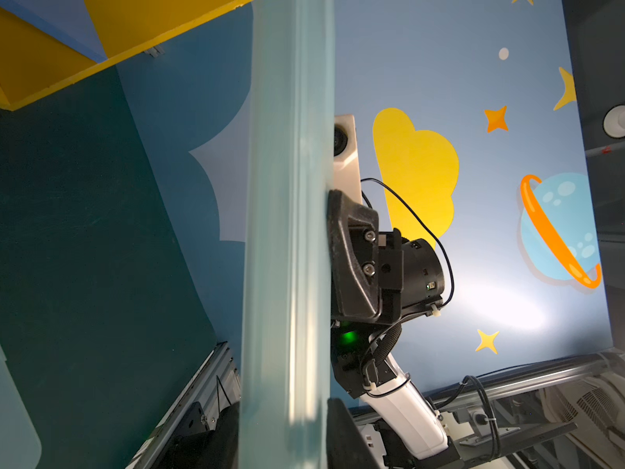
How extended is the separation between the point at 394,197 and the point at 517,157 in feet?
0.920

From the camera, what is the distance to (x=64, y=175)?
34.7 cm

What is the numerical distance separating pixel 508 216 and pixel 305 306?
741 millimetres

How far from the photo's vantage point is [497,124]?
644 millimetres

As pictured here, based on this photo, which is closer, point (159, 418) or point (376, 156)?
point (159, 418)

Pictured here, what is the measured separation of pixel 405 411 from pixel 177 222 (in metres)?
0.595

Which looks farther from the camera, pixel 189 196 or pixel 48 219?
pixel 189 196

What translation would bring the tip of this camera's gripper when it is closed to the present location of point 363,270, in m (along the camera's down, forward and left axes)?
(-0.039, 0.049, -0.034)

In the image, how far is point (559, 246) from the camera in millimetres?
672

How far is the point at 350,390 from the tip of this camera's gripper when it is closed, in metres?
0.214

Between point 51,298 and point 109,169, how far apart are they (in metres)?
0.247

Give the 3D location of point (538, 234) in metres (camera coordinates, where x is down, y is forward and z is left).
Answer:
(0.003, 0.669, -0.532)

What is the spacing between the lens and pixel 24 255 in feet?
0.868

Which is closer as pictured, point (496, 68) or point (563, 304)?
point (496, 68)

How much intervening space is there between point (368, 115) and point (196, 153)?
419mm

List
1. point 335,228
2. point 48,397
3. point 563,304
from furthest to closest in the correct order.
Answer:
point 563,304 > point 48,397 > point 335,228

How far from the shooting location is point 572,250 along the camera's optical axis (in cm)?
67.4

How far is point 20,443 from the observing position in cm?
19.9

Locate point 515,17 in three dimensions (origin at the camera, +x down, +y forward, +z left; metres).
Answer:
(-0.423, 0.623, -0.420)

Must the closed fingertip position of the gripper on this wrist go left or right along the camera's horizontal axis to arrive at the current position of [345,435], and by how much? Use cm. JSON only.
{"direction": "right", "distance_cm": 1.7}

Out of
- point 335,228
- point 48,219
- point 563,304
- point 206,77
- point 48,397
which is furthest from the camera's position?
point 563,304

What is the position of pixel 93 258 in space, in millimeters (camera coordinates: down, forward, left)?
(33, 354, 318)

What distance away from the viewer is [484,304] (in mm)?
681

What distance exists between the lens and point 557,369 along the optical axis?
0.678m

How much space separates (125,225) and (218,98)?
1.157 ft

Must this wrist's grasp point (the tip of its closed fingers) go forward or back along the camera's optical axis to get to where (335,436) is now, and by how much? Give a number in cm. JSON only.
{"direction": "back", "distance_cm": 1.9}

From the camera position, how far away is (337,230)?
116 millimetres
